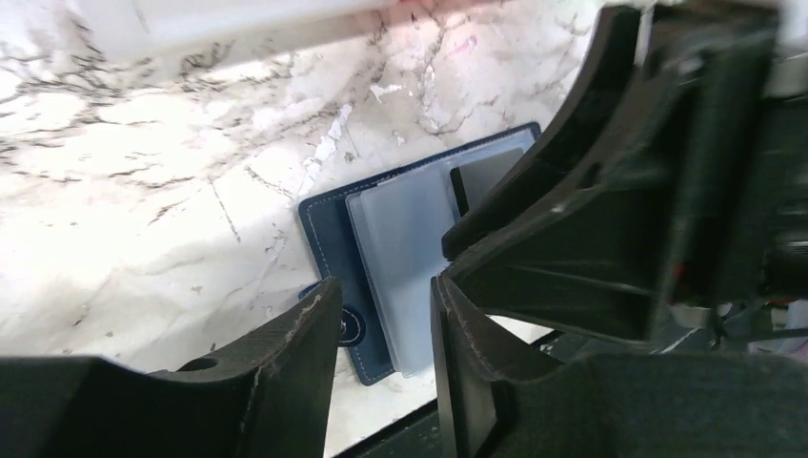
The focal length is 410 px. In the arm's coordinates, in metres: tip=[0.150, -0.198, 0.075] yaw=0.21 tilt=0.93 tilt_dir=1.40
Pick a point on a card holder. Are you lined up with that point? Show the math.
Card holder: pixel (324, 214)
Where the gripper would land, going straight down: (336, 268)
Offset right in the image ~ -0.006 m
Offset up in the image ~ 0.027 m
Image right, in the arm's axes = (cos(yaw), sin(yaw)) = (cos(0.21), sin(0.21)) = (0.978, 0.208)
Image up, in the arm's axes = (-sin(yaw), cos(yaw)) = (-0.208, 0.978)
Move = offset right * image right + offset up * image up = -0.006 * (0.978, 0.208) + 0.027 * (-0.208, 0.978) = (-0.011, 0.025) m
Target = tip + move = (0.150, -0.198) + (-0.011, 0.025) = (0.139, -0.173) m
Length of the move = sqrt((-0.011)**2 + 0.025**2) = 0.027 m
Lined up (within 0.02 m)? 0.027 >= 0.02, so no
